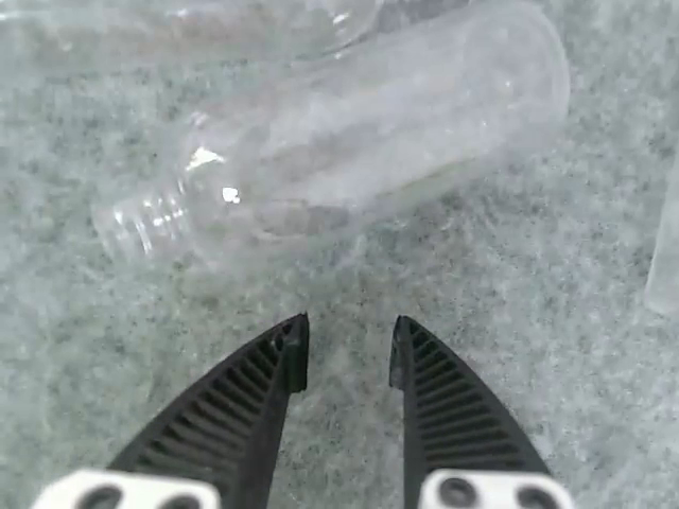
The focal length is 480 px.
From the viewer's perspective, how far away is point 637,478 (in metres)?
0.150

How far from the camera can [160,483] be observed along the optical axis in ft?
0.236

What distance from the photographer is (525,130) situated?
15.0cm

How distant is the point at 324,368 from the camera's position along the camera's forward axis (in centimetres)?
13.4

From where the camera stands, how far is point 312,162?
0.138 meters

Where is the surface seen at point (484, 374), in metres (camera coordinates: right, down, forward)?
(0.041, 0.036, 0.143)

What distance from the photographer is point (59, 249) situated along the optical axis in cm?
12.5

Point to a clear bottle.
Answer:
(350, 139)

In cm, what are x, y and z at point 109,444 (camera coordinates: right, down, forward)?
(-6.2, 4.9, 12.4)

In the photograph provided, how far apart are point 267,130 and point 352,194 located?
0.099 feet

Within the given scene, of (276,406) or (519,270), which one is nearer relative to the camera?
(276,406)

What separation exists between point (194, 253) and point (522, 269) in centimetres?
9.7

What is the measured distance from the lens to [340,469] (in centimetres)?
13.3

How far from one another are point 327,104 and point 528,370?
0.100 m

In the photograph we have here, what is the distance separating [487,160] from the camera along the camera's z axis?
0.147m

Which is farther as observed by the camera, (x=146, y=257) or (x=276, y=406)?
(x=146, y=257)

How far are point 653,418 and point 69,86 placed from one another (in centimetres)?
19.9
